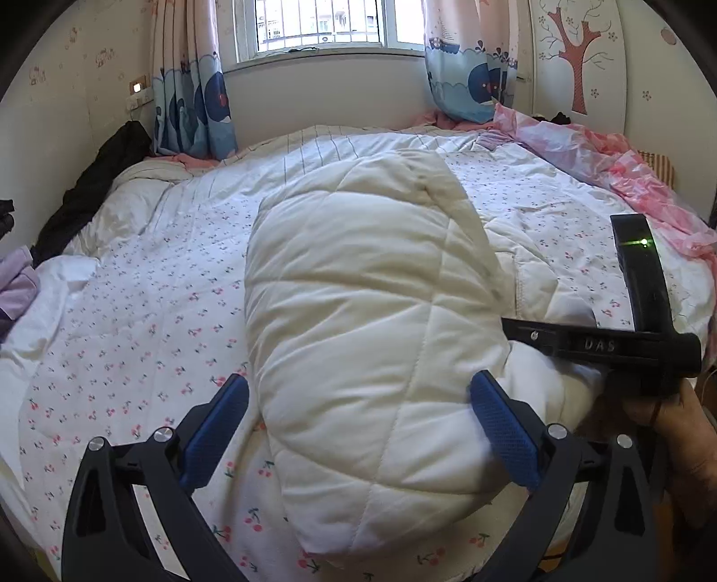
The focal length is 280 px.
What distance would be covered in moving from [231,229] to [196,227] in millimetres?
119

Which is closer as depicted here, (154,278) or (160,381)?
(160,381)

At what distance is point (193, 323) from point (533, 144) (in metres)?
1.031

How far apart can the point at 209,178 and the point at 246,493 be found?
84.2 centimetres

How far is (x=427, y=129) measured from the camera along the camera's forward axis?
0.982m

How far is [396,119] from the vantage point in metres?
1.046

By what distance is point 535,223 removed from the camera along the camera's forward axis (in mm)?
411

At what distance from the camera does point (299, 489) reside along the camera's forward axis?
101 millimetres

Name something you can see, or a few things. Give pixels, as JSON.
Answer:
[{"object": "cream puffer coat", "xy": [371, 323]}]

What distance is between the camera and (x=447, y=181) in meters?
0.191

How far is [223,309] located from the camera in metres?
0.310

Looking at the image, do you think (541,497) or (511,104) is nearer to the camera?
(541,497)

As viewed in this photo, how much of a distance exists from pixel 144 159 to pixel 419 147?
99.3cm

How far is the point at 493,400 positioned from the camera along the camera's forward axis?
0.291 feet

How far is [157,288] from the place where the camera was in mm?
362

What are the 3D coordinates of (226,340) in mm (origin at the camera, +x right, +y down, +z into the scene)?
(-143, 43, 270)

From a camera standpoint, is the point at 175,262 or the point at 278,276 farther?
the point at 175,262

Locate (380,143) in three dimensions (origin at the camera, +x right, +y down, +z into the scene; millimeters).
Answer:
(66, -500, 775)
